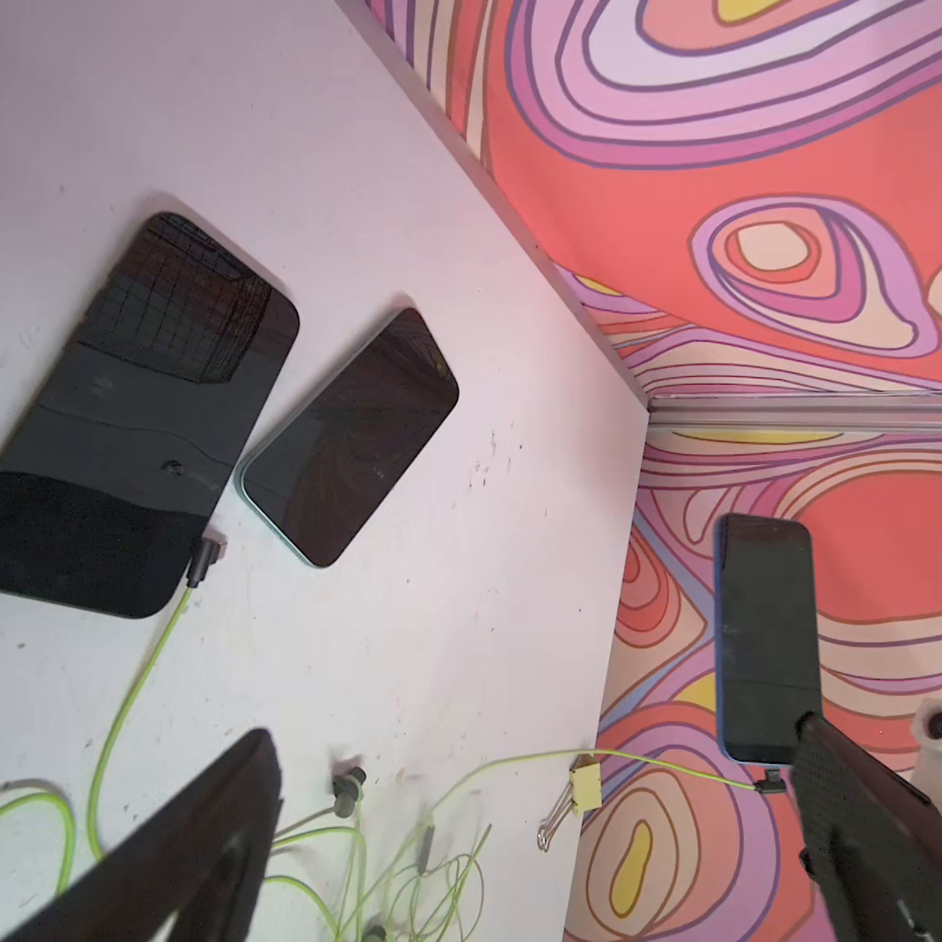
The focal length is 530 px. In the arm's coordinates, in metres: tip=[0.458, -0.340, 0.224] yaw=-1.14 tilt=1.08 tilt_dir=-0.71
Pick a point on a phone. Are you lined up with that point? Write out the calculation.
Phone: pixel (320, 476)
Spot straight below the gripper: (75, 583)
Error right in the image ≈ 0.105 m
Error up in the image ≈ 0.028 m
Image right, in the arm's axes = (cos(yaw), sin(yaw)) = (cos(-1.14), sin(-1.14)) = (0.418, -0.909)
Image up, in the arm's axes = (-sin(yaw), cos(yaw)) = (0.909, 0.418)
Move = error right × image right + error up × image up = 0.105 × (0.418, -0.909) + 0.028 × (0.909, 0.418) = (0.069, -0.084) m
Target = tip + move = (0.458, -0.340) + (0.069, -0.084) = (0.527, -0.424) m
Length of the move = √(0.069² + (-0.084)²) = 0.109 m
Lined up (within 0.02 m)? 0.109 ≥ 0.02, so no
